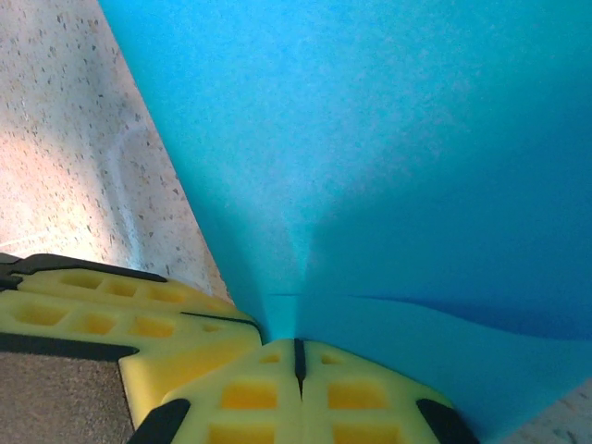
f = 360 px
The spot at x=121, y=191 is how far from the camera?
Approx. 5.4 inches.
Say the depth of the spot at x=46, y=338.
Approx. 2.7 inches.
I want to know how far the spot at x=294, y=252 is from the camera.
Approx. 3.3 inches.
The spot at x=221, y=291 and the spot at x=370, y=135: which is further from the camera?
The spot at x=221, y=291.
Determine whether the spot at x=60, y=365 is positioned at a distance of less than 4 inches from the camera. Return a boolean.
True
